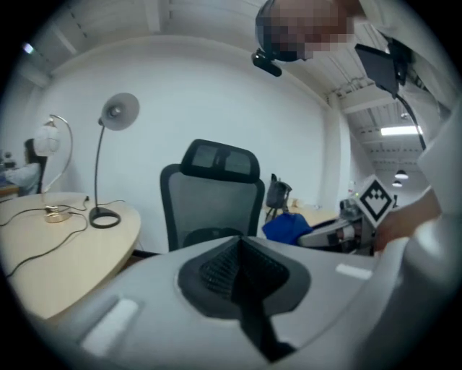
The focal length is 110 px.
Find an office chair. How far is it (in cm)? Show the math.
Location: (214, 191)
Opposite edges: (161, 198), (264, 183)
Apparent span = √((264 - 161)² + (198 - 183)²) = 104 px
Physical span ≈ 46.0 cm
Distance from the camera = focal length · physical span / apparent span = 110 · 46.0 / 104 = 48.7 cm
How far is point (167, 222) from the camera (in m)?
0.373
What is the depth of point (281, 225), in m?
0.198
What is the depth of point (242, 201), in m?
0.498
